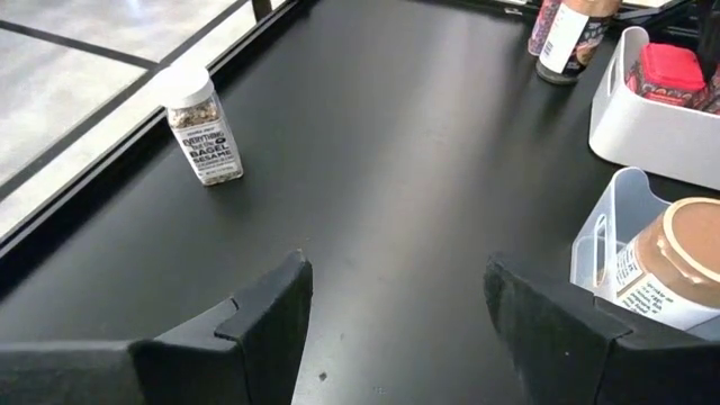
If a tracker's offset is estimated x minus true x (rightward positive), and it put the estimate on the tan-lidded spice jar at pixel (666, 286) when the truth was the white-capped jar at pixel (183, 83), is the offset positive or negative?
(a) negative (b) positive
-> (b)
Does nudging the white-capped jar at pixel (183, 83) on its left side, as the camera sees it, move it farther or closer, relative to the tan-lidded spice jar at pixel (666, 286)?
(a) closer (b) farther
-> (a)
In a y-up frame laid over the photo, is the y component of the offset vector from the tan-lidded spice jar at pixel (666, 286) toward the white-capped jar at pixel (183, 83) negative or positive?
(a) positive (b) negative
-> (a)
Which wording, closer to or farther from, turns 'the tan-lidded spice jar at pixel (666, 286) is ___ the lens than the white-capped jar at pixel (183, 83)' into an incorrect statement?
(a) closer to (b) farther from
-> (b)
